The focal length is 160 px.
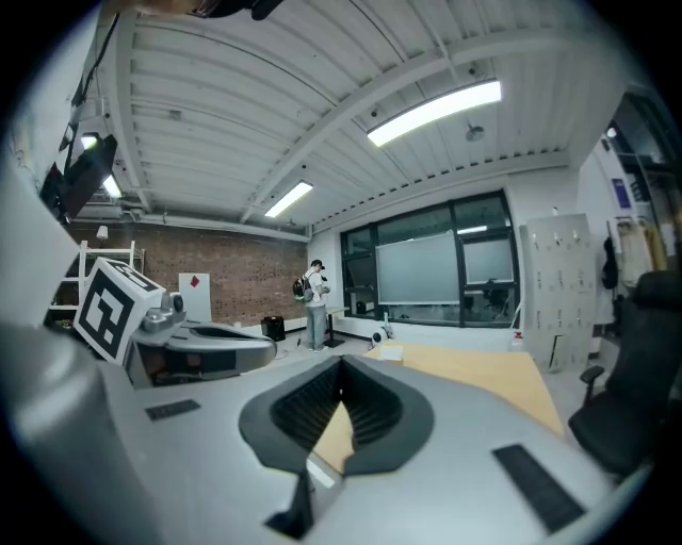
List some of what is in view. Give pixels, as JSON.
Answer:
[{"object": "table", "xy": [485, 376]}]

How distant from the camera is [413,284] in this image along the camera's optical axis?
2853mm

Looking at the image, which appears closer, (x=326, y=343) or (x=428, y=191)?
(x=428, y=191)

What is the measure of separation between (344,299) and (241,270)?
2.462 m

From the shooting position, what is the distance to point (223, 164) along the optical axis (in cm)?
155.3

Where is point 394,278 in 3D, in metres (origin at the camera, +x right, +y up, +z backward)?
(1.028, -0.047, -3.114)

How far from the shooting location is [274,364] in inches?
85.88

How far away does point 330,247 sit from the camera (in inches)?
151.55

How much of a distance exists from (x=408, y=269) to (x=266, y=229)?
3.055 m

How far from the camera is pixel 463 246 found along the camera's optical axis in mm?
2260

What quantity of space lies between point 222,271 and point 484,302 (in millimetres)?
4803

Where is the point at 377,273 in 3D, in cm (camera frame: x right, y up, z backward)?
(73.6, 6.3, -336.8)

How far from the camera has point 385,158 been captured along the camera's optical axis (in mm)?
1816

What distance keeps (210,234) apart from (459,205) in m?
4.729

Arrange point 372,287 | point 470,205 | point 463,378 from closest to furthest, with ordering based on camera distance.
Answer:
point 463,378 → point 470,205 → point 372,287

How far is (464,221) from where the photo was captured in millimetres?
2246

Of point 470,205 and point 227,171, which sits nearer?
point 227,171

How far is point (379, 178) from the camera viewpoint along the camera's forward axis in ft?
7.456
